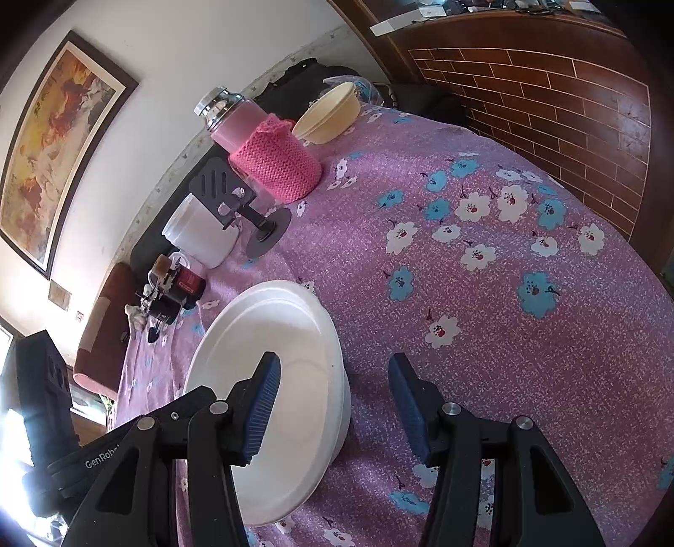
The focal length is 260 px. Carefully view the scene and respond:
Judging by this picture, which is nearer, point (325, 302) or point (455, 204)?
point (455, 204)

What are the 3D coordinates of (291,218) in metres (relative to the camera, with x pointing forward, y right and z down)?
(0.314, -0.052, -0.090)

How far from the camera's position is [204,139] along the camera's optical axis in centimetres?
125.8

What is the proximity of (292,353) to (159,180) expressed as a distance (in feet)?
5.788

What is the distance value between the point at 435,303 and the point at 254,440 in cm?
12.3

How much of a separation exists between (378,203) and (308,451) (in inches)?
7.91

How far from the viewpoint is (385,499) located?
4.03 inches

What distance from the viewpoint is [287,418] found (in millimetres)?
164

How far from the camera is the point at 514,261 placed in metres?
0.117

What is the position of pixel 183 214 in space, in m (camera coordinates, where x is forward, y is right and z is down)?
(0.318, -0.216, -0.110)

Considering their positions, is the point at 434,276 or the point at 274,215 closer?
the point at 434,276

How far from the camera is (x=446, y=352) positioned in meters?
0.131

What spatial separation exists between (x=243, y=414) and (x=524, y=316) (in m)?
0.134

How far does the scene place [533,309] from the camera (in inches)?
4.05

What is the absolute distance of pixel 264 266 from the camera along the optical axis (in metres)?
0.284

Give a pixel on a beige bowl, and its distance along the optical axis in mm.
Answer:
(329,114), 317 mm

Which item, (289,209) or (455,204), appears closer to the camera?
(455,204)

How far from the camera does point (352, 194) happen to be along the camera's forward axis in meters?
0.246
